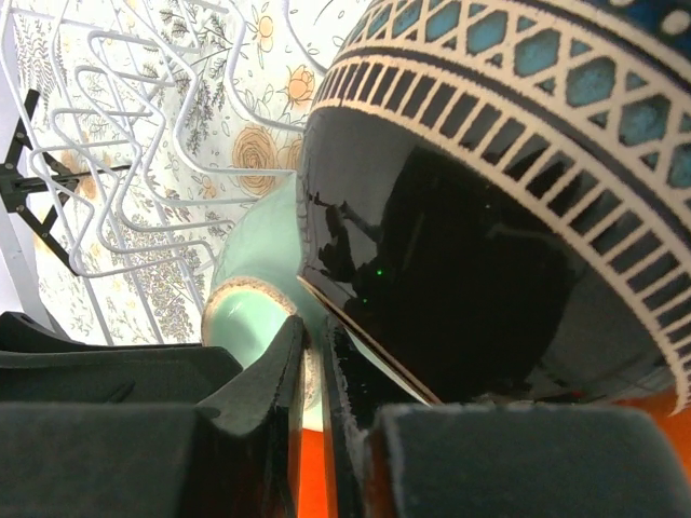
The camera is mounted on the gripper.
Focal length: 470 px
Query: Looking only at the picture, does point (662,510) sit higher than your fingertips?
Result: No.
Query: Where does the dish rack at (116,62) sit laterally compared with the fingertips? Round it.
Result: Left 15 cm.
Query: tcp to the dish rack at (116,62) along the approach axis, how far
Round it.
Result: 26 cm.
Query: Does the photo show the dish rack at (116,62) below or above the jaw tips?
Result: Above.
